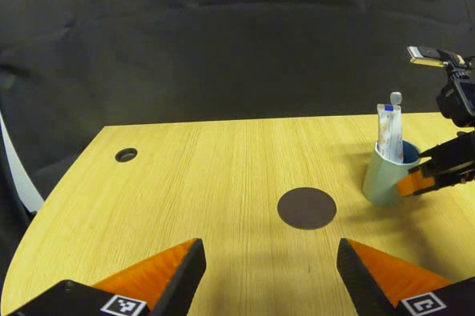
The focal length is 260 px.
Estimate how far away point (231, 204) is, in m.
0.403
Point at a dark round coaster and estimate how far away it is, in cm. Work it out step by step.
Location: (306, 207)
Endpoints: (277, 208), (336, 208)
Size in the image = 336 - 277 = 59 px
True size ≈ 9.5 cm
Depth = focal length * true size / size in the image = 260 * 9.5 / 59 = 41.9 cm
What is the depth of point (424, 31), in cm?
48.1
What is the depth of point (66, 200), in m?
0.385
